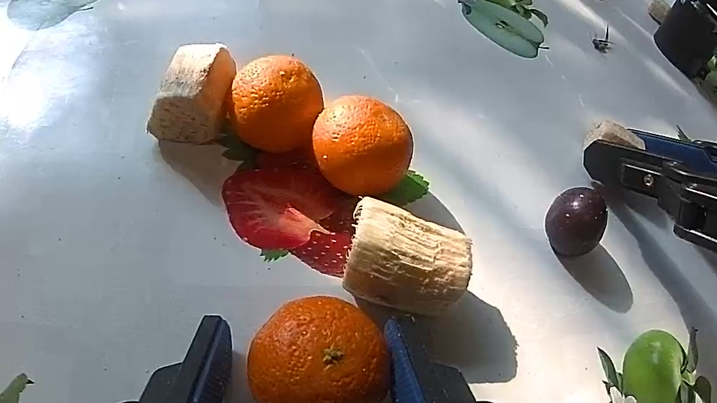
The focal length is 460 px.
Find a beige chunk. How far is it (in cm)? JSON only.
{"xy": [194, 86], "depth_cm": 14.5}
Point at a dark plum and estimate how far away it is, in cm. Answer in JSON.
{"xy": [576, 217], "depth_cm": 14.8}
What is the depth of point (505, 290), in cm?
14.8
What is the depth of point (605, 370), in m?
0.136
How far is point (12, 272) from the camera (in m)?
0.127
